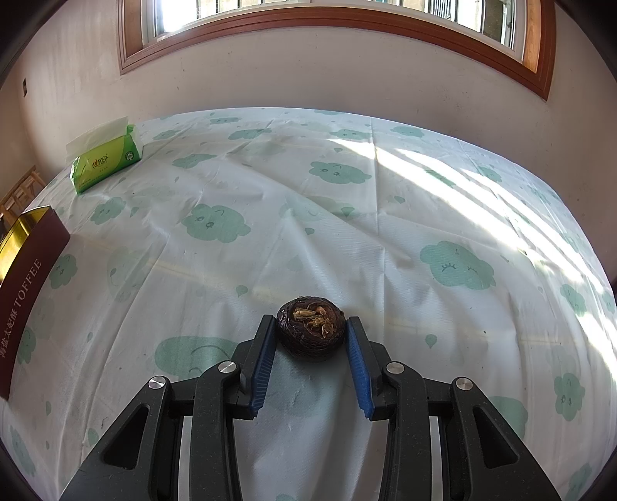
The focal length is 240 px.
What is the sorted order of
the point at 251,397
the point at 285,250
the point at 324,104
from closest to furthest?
the point at 251,397 → the point at 285,250 → the point at 324,104

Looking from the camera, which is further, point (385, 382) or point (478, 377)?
point (478, 377)

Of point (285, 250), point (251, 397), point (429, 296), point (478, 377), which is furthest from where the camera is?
point (285, 250)

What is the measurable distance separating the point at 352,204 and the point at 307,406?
16.0cm

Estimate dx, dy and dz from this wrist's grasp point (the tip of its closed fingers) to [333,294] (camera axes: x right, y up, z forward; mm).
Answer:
(13, 16, 12)

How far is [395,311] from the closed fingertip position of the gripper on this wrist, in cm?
5.1

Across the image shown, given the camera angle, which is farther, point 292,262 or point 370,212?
point 370,212

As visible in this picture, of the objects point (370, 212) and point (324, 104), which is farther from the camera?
point (324, 104)

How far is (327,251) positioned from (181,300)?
104 millimetres

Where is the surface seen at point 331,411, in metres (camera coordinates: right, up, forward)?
(0.011, -0.073, 0.098)

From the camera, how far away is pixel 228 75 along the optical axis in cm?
54.2

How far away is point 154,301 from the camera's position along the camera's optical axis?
0.441 feet

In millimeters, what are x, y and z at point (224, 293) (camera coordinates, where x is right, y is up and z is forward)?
(-53, -20, 141)

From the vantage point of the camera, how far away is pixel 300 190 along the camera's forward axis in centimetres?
21.2

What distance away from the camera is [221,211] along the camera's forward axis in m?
0.192

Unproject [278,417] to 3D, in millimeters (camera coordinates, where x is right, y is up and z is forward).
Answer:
(-15, -76, 96)

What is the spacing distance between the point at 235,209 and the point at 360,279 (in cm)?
12.0

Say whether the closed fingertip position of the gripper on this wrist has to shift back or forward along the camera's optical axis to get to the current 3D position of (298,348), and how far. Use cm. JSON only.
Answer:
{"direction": "back", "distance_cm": 2.1}

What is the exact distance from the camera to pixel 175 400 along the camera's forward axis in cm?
6.1

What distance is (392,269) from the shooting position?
0.153 metres

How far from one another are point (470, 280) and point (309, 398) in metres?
0.139

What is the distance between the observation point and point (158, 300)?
0.443 feet

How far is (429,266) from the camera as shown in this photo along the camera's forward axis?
155 mm

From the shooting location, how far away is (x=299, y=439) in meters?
0.089

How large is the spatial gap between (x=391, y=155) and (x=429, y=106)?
0.429m

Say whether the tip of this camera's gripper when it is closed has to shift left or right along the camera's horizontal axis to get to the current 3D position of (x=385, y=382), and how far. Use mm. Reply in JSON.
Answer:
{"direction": "right", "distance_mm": 26}

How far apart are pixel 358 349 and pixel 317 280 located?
6.4 cm
